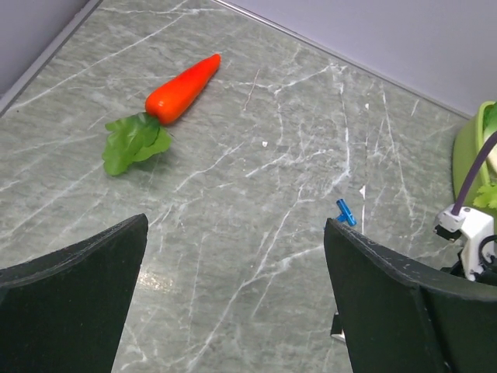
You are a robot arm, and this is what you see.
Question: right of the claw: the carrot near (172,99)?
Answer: nope

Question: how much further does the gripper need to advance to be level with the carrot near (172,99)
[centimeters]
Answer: about 27.0 centimeters

